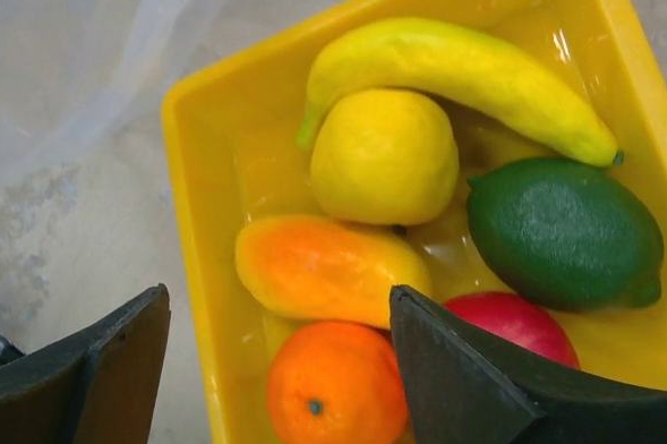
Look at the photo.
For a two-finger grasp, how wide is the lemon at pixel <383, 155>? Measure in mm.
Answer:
Best guess: 73 mm.
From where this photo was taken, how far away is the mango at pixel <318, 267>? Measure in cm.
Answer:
Around 26.3 cm.
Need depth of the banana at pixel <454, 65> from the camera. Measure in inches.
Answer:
8.9 in or so.
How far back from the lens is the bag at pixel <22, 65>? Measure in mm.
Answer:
The depth is 482 mm.
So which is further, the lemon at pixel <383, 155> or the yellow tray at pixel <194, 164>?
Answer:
The yellow tray is the more distant one.
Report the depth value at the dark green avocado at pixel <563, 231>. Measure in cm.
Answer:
20.9 cm or so.
